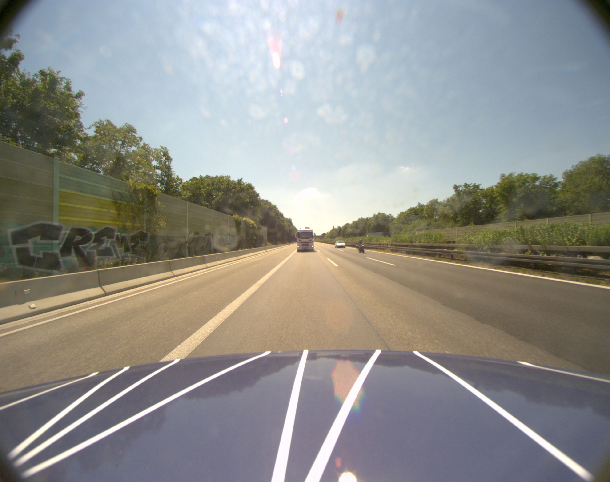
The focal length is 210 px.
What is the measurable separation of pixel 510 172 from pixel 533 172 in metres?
4.21

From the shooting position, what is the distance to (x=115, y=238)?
9750 mm

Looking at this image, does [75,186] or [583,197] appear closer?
[75,186]

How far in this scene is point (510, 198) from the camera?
3659 cm

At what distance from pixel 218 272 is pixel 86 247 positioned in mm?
5535

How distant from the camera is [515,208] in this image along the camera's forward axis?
117 ft

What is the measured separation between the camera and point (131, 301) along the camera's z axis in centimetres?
660

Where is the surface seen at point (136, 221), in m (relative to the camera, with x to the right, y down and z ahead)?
(-8.62, -1.10, 10.89)

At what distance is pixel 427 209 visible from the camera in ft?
251

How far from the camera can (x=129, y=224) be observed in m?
10.5

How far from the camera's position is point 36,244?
22.6 feet

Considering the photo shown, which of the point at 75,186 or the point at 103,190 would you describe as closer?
the point at 75,186

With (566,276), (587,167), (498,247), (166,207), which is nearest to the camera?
(566,276)

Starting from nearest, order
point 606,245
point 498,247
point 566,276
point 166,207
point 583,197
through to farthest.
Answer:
point 606,245 < point 566,276 < point 498,247 < point 166,207 < point 583,197

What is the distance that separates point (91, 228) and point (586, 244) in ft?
62.9

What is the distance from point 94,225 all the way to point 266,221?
5489 centimetres

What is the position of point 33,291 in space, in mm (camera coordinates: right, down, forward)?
(-6608, 1162, 5183)

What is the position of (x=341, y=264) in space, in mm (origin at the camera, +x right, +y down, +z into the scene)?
(2359, 1433, 14520)

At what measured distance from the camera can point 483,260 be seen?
12012mm

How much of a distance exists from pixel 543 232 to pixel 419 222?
62.4 metres

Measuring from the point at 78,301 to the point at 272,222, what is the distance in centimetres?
5842

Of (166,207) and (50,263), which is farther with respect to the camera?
(166,207)

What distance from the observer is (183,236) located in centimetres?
1496
